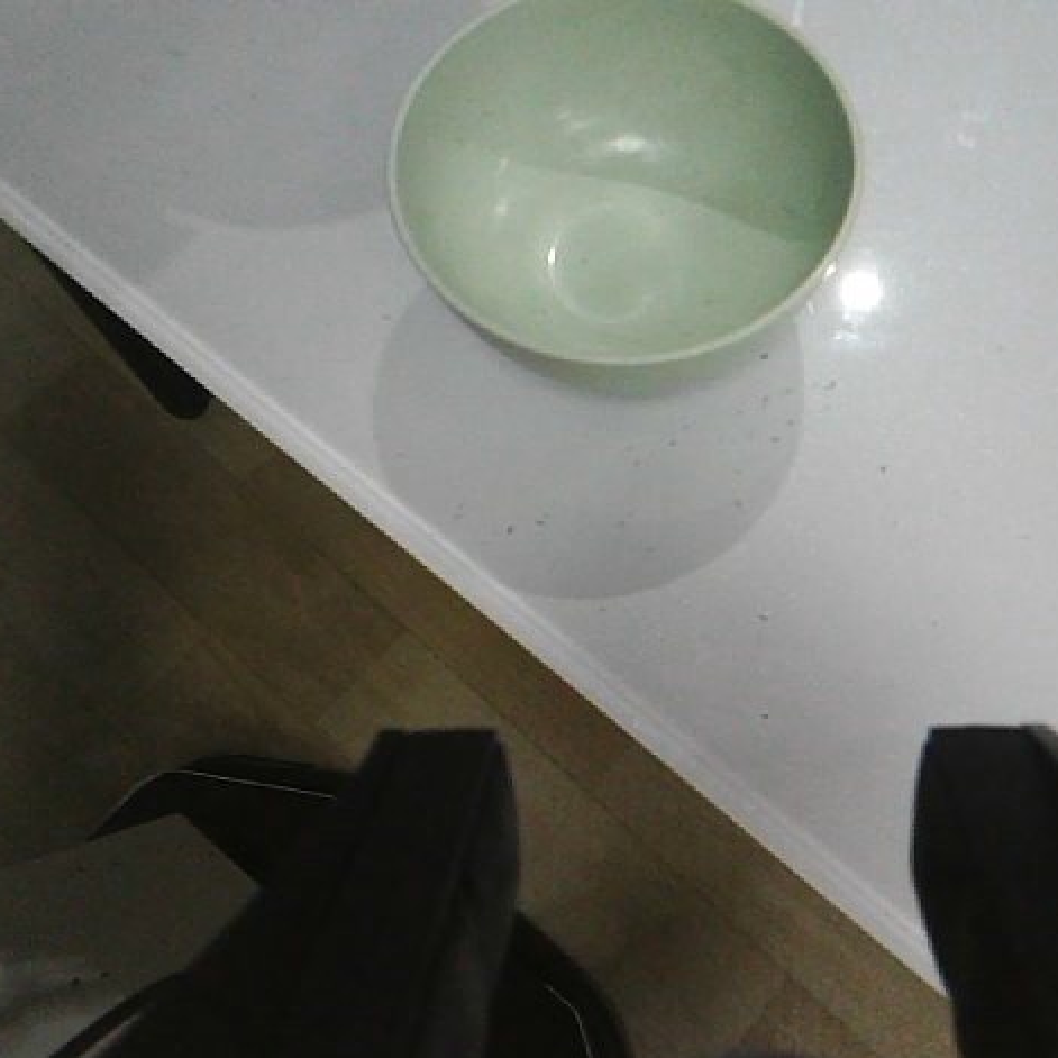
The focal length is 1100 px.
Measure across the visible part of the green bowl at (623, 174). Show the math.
Real size ≈ 12.8 cm
Edge pixels: (391, 181), (856, 181)
Apparent size = 856 - 391 = 465 px
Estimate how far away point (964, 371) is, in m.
0.36
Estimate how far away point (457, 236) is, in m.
0.33
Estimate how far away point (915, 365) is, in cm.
35.8
